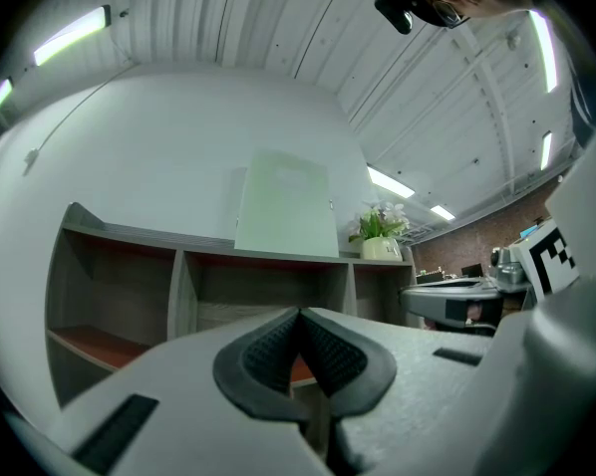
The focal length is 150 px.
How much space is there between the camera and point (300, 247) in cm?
33.1

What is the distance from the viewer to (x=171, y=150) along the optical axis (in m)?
0.385

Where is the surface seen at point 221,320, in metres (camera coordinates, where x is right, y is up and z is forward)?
(-0.171, -0.185, 0.293)

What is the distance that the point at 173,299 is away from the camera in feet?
0.575

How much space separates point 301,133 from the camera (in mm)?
655

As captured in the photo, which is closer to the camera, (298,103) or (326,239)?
(326,239)

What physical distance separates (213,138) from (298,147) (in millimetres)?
347

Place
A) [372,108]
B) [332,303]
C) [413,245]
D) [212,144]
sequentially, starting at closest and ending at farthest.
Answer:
[332,303]
[212,144]
[372,108]
[413,245]

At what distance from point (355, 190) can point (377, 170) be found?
1.481 metres

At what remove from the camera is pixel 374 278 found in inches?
18.57

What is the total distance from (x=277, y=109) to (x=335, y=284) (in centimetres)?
92.4

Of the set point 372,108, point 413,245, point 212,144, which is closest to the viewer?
point 212,144

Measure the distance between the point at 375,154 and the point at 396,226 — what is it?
85.20 inches

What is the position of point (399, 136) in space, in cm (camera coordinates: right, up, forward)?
(137.9, 138.9, 159.1)

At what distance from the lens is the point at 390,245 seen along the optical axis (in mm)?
387

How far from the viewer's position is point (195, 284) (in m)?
0.269

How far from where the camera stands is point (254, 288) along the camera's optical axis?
33.9cm

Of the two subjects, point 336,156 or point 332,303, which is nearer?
point 332,303

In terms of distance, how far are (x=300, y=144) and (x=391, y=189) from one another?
78.84 inches

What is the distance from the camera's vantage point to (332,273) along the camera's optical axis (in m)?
0.337

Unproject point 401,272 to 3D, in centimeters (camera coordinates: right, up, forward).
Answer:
(31.8, -10.7, 40.4)

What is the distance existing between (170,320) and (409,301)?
0.993 ft

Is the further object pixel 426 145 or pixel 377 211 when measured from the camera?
pixel 426 145
